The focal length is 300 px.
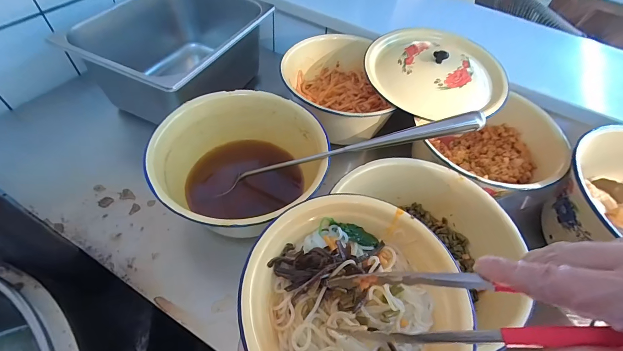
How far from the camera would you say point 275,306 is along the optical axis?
0.906ft

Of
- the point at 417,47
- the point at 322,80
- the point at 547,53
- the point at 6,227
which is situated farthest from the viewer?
the point at 547,53

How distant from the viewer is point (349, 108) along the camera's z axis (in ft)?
1.871

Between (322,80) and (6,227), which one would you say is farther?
(322,80)

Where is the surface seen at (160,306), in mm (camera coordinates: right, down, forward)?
(-200, 173, 394)

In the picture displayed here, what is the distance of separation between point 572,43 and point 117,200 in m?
1.618

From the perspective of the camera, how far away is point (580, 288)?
141mm

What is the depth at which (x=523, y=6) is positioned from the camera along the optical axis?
47.53 inches

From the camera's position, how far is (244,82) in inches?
27.45

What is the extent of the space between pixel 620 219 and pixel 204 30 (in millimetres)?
898

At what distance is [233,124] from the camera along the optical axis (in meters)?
0.521

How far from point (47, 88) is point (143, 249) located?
0.494 meters

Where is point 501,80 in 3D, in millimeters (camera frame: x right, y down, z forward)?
(333, -166, 523)

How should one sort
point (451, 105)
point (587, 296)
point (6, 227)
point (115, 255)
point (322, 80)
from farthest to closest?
point (322, 80)
point (451, 105)
point (115, 255)
point (6, 227)
point (587, 296)

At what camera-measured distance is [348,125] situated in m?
0.547

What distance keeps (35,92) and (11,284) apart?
50.6cm

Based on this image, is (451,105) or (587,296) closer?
(587,296)

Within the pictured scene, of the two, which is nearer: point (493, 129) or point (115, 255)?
point (115, 255)

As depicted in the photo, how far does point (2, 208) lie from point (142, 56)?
51.0cm

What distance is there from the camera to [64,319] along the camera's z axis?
1.034 ft

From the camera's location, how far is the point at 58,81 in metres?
0.658

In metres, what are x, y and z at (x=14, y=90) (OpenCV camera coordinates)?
(-0.605, -0.173, 0.608)

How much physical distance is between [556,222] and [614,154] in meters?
0.172
